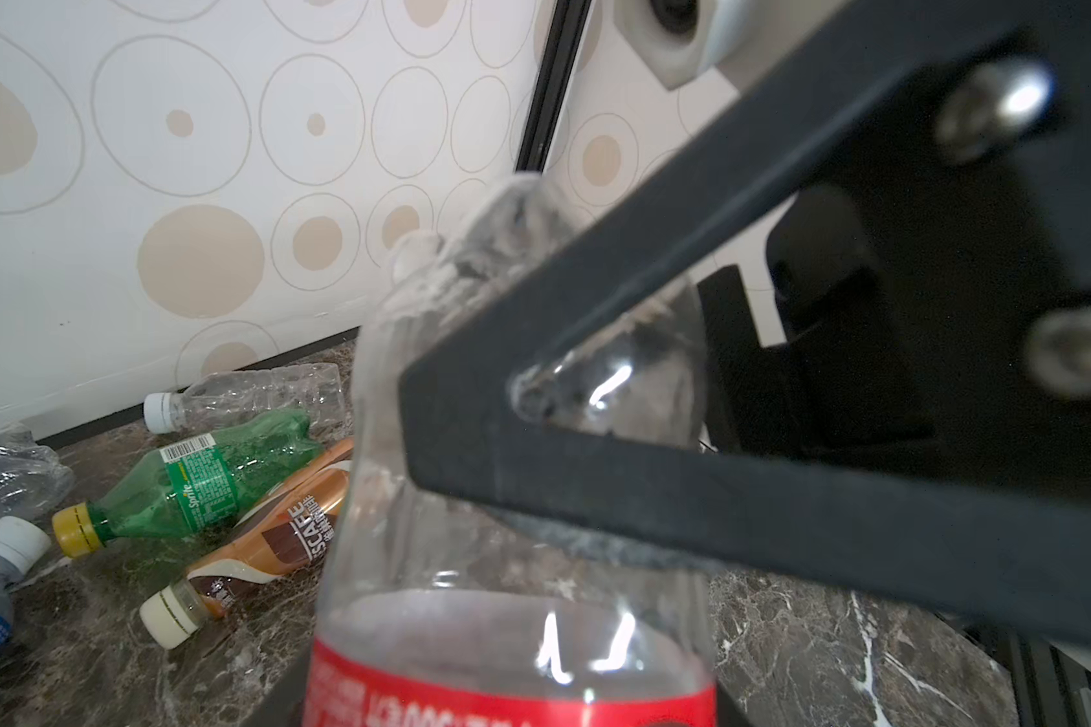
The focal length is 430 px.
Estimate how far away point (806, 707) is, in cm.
34.5
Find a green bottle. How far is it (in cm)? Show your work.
Location: (204, 478)
Endpoints: (172, 444), (202, 529)
Span in the image = sqrt((202 - 172)^2 + (529 - 444)^2) = 90 px
Physical span ≈ 5.9 cm
Distance from the camera = focal length * physical span / span in the image = 430 * 5.9 / 90 = 28.2 cm
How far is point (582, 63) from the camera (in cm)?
54.9
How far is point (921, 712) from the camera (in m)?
0.368
